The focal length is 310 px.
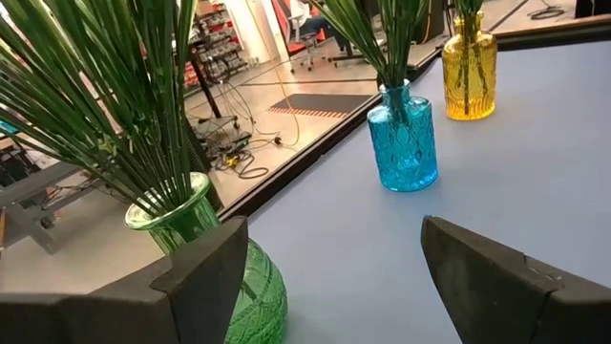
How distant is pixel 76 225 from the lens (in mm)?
2604

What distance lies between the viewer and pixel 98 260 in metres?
2.04

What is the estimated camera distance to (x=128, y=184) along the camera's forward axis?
6.18 inches

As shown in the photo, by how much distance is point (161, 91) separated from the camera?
140mm

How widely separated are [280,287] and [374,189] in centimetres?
17.3

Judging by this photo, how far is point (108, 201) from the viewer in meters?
2.84

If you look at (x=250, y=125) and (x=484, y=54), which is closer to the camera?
(x=484, y=54)

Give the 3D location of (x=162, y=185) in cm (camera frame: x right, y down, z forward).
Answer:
(-7.7, 0.6, 16.2)

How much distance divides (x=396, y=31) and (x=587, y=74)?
0.35 m

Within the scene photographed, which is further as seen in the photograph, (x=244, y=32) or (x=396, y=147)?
(x=244, y=32)

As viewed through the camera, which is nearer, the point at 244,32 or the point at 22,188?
the point at 22,188

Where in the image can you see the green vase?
(242, 277)

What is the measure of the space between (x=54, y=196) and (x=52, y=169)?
0.38 meters

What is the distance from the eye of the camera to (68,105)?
0.13 m

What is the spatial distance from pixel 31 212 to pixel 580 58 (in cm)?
323.7

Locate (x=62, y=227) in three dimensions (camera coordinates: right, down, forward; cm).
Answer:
(-211.7, 45.7, 263.4)

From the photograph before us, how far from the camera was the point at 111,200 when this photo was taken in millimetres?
2850

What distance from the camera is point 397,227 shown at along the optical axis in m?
0.29
